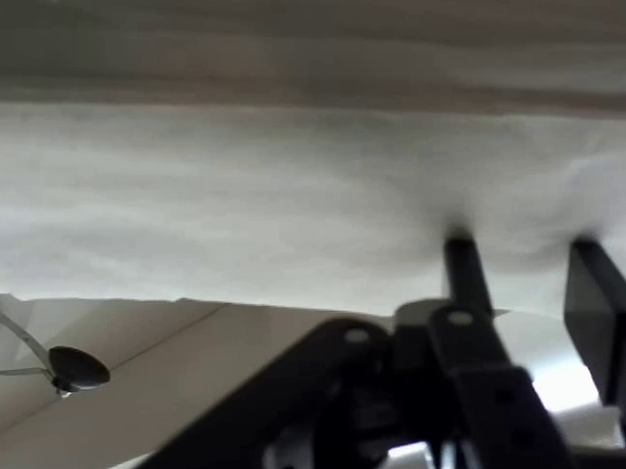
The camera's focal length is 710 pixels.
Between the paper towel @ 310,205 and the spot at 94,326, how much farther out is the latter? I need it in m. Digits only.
0.495
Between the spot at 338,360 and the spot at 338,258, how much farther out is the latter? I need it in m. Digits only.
0.054
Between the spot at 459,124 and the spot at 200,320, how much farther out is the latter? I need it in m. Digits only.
0.486
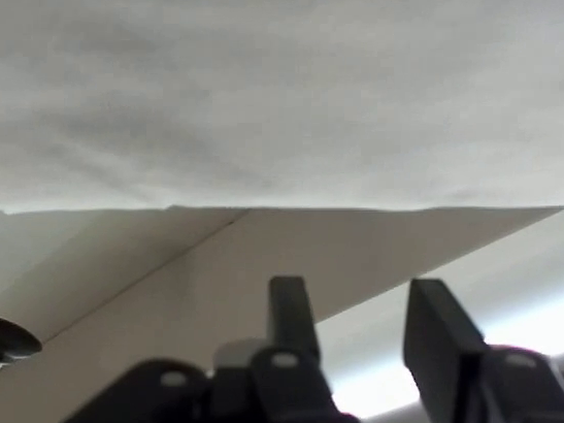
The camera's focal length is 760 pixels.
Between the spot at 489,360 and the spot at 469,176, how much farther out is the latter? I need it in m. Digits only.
0.045
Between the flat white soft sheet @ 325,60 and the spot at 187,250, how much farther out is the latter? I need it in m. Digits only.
0.392
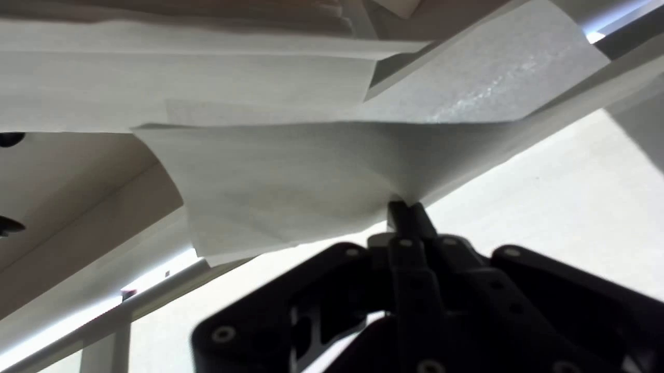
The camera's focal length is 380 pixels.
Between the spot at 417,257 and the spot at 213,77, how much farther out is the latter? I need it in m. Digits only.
0.119
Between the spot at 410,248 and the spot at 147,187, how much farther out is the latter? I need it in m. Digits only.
0.413
